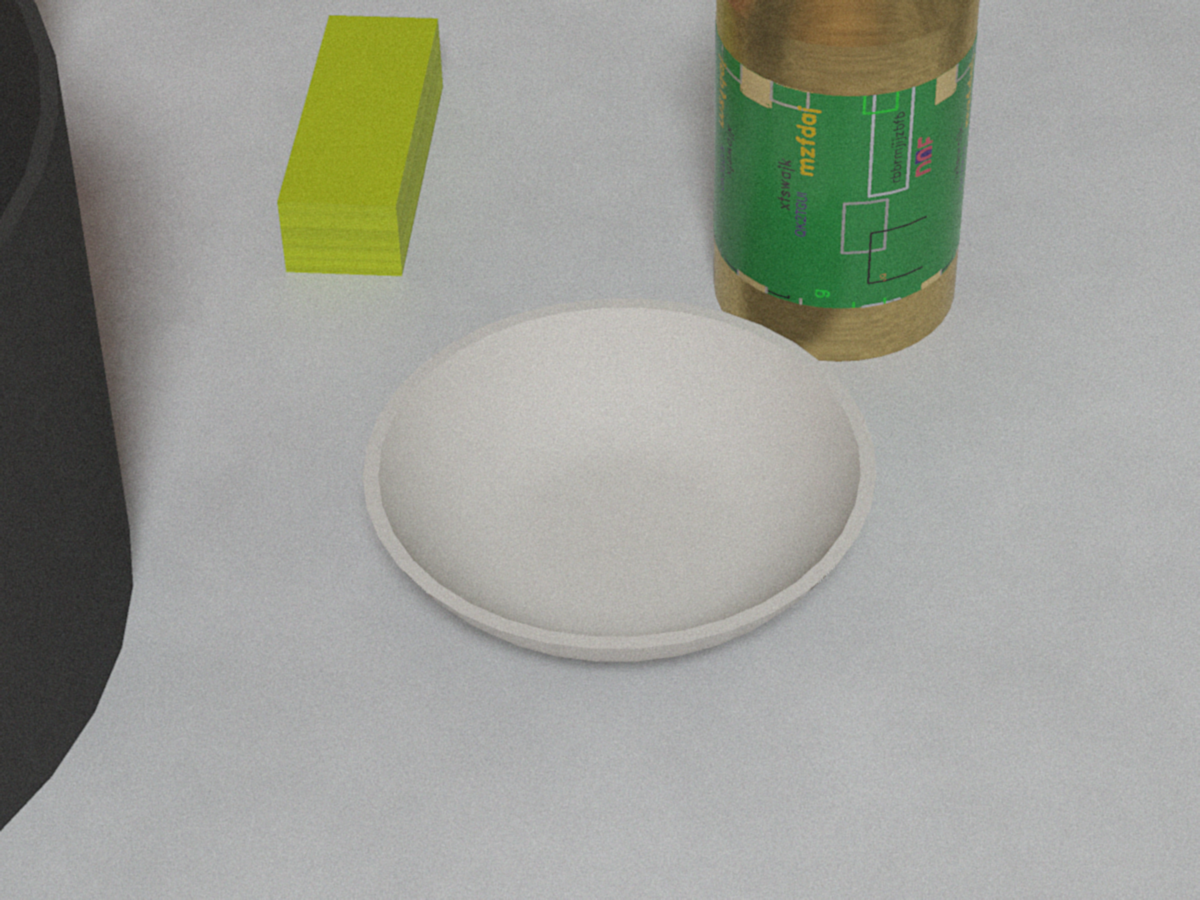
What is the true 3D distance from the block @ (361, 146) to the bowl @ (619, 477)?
approx 4 inches
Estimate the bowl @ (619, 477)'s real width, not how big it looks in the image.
It's about 4 inches across.
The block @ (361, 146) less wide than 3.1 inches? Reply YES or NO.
YES
